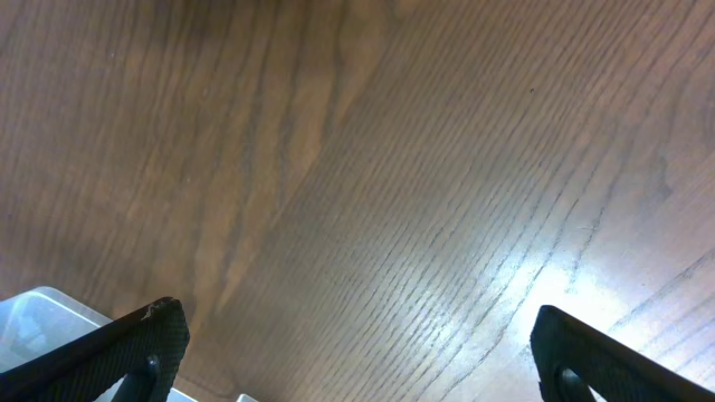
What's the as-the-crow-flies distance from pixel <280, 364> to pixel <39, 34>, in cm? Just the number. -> 25.6
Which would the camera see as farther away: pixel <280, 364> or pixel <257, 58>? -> pixel <280, 364>
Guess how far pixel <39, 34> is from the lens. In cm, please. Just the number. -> 21.3
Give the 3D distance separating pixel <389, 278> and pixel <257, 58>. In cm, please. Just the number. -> 15.2
